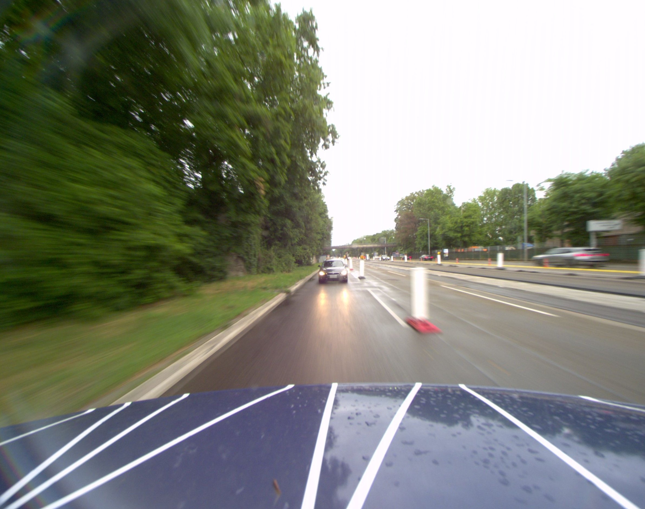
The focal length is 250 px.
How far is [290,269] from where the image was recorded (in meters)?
21.9

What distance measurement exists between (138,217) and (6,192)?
187 cm

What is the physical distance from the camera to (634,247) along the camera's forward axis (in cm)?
2057

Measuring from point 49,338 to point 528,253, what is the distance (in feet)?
144

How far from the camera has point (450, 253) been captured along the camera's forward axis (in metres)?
56.4

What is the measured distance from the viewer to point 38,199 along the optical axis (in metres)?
5.35

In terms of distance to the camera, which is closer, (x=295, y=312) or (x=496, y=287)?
(x=295, y=312)

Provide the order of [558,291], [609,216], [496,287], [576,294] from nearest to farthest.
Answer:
[576,294] < [558,291] < [496,287] < [609,216]

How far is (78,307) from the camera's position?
5.77 meters

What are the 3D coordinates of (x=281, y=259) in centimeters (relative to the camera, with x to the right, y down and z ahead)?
(-359, 43, 2244)

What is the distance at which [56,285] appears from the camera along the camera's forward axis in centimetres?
523

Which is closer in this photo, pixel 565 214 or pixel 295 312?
pixel 295 312

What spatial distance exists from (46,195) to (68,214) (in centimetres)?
87

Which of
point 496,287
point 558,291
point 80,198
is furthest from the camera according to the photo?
point 496,287

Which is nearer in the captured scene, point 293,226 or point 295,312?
point 295,312

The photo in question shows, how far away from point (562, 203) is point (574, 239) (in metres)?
4.54

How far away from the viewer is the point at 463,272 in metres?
16.7

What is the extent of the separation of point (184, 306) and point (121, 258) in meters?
2.52

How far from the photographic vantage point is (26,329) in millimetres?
5285

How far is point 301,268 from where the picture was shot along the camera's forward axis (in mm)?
28767

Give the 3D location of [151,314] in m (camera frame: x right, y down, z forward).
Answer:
(-4.62, 1.64, 6.99)

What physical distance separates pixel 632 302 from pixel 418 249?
64.5 meters

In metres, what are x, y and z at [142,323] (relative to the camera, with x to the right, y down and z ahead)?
(-4.05, 1.58, 5.81)
